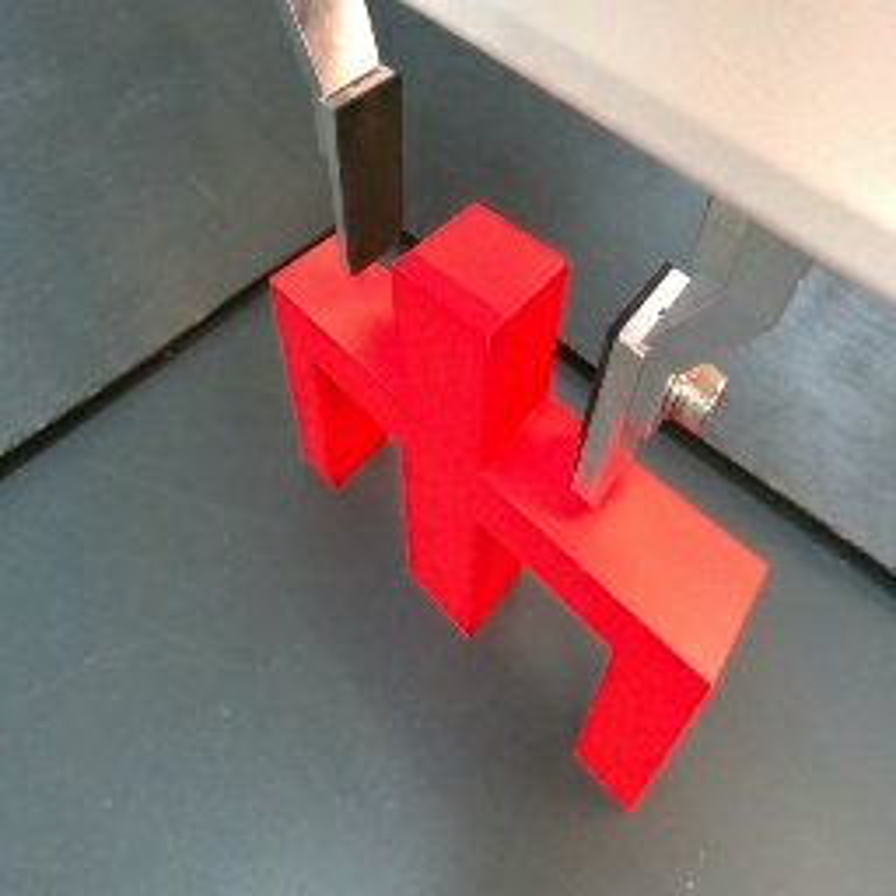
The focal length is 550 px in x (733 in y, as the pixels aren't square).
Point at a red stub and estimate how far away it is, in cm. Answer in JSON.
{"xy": [449, 351], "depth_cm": 12.8}
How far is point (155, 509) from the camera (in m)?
0.217
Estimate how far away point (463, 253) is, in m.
0.132
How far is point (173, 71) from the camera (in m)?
0.262
